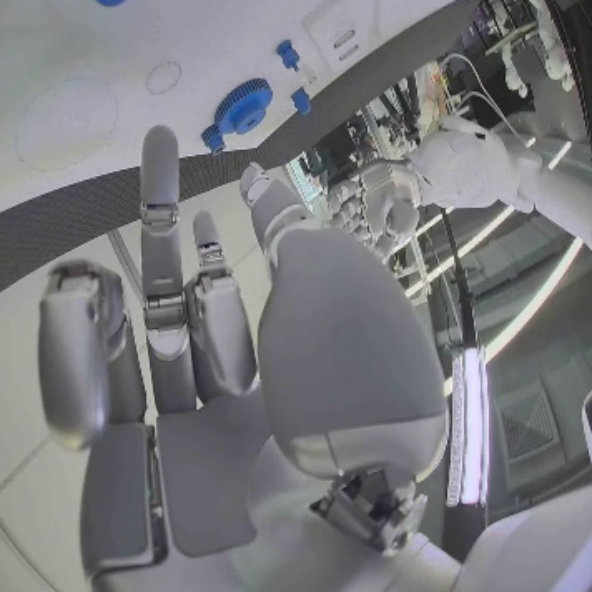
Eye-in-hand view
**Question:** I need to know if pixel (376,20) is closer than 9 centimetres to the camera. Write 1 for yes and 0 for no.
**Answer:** 0

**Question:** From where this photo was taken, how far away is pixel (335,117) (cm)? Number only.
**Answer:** 50.1

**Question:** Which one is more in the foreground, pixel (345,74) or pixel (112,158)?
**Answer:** pixel (112,158)

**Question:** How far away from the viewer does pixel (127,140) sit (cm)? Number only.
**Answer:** 12.2

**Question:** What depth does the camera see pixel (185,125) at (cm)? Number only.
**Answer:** 16.1

